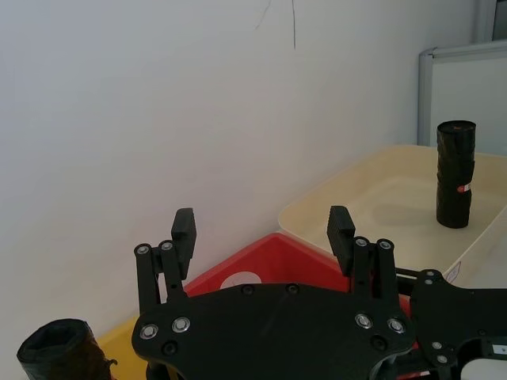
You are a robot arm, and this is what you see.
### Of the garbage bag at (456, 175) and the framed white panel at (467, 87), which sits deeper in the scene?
the framed white panel

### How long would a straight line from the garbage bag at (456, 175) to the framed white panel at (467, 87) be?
384 mm

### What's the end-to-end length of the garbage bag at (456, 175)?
163 mm

